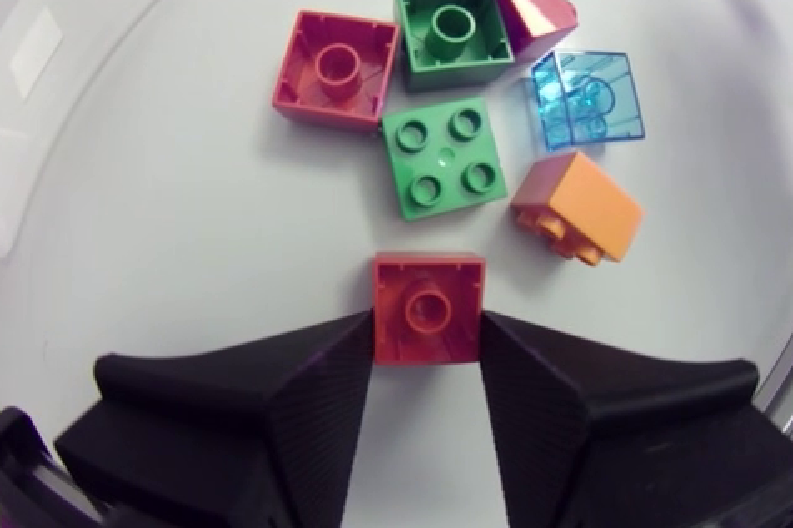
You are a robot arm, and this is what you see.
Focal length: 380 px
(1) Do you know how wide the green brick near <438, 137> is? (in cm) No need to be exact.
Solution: 3cm
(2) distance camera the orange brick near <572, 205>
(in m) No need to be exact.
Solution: 0.10m
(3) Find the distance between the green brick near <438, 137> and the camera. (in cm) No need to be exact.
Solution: 11cm
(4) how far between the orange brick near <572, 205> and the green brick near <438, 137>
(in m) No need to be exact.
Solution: 0.04m
